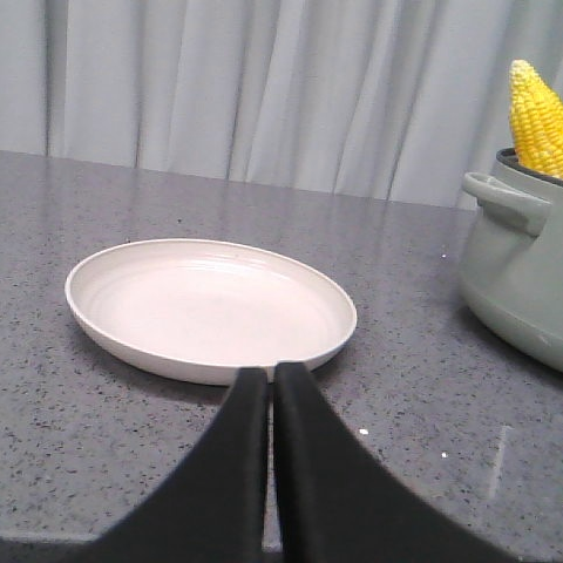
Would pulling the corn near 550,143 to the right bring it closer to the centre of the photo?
no
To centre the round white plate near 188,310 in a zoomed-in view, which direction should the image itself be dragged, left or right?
right
